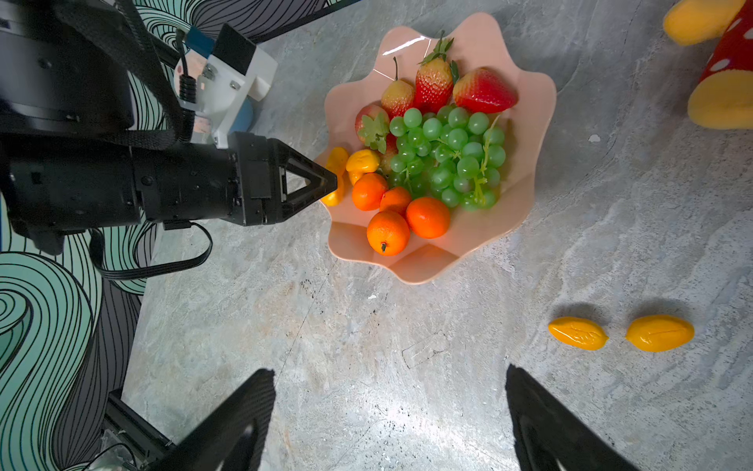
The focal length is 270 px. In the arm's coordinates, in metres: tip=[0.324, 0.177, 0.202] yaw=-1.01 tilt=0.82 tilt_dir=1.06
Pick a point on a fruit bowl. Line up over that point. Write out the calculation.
Fruit bowl: pixel (417, 265)
Where the gripper would land: (473, 328)
Error right in the image ≈ -0.037 m
Error up in the image ≈ 0.055 m
Image right, in the arm's axes = (cos(yaw), sin(yaw)) = (cos(-1.01), sin(-1.01)) = (0.532, -0.847)
Image up, in the arm's axes = (-sin(yaw), cos(yaw)) = (0.847, 0.532)
Move = error right × image right + error up × image up = -0.037 × (0.532, -0.847) + 0.055 × (0.847, 0.532) = (0.027, 0.061) m
New position = tip + move = (0.324, 0.177) + (0.027, 0.061) = (0.351, 0.238) m
Length of the move = √(0.027² + 0.061²) = 0.067 m
Already lined up (within 0.02 m)? 0.067 ≥ 0.02, so no
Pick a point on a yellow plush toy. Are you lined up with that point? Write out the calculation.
Yellow plush toy: pixel (699, 20)
Where the gripper would land: (473, 328)
Error right in the image ≈ 0.184 m
Error up in the image ≈ 0.215 m
Image right, in the arm's axes = (cos(yaw), sin(yaw)) = (cos(-1.01), sin(-1.01)) = (0.532, -0.847)
Image up, in the arm's axes = (-sin(yaw), cos(yaw)) = (0.847, 0.532)
Move = error right × image right + error up × image up = 0.184 × (0.532, -0.847) + 0.215 × (0.847, 0.532) = (0.280, -0.041) m
New position = tip + move = (0.324, 0.177) + (0.280, -0.041) = (0.604, 0.136) m
Length of the move = √(0.280² + (-0.041)²) = 0.283 m
Lined up (within 0.02 m)? 0.283 ≥ 0.02, so no
